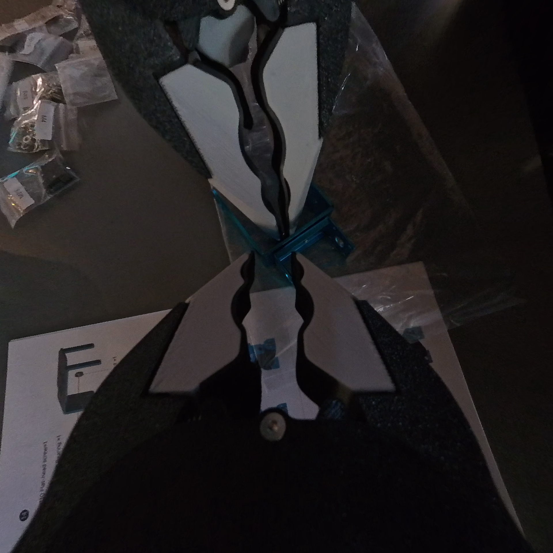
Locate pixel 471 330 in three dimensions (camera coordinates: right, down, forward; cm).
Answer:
(12.5, 3.5, 14.9)

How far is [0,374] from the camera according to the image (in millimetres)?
152

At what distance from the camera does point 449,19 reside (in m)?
0.211

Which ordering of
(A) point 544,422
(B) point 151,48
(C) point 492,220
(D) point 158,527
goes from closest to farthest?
(D) point 158,527 < (B) point 151,48 < (A) point 544,422 < (C) point 492,220

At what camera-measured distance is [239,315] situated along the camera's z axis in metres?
0.093

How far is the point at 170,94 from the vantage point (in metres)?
0.090

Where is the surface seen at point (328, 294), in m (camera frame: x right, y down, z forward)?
(0.022, 0.008, 0.098)

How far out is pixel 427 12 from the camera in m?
0.214

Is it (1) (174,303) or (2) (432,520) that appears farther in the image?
(1) (174,303)

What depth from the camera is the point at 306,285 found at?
0.104 m

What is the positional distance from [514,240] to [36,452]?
33.9cm

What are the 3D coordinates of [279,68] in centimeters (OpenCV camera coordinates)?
(0.1, -8.4, 9.4)

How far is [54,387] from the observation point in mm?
150

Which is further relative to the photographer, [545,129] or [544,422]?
[545,129]

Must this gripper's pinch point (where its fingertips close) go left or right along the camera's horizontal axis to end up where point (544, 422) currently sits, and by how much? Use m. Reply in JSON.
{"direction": "right", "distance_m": 0.155}

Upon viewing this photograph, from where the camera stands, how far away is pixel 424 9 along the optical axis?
8.46 inches

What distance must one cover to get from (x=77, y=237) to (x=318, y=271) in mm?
183

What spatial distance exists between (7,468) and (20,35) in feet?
1.160

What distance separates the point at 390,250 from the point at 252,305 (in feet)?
0.340

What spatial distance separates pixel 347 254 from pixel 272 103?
98mm

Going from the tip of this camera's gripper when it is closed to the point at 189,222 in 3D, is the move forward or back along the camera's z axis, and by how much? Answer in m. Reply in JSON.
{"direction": "forward", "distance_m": 0.022}

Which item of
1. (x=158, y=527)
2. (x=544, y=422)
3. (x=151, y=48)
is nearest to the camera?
(x=158, y=527)

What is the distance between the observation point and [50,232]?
176 mm

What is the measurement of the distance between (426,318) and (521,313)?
6.0cm

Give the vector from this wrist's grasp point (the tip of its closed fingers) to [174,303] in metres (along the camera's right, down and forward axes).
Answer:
(-0.070, 0.033, 0.008)

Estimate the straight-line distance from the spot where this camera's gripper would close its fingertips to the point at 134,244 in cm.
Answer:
10.7

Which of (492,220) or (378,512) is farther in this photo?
(492,220)
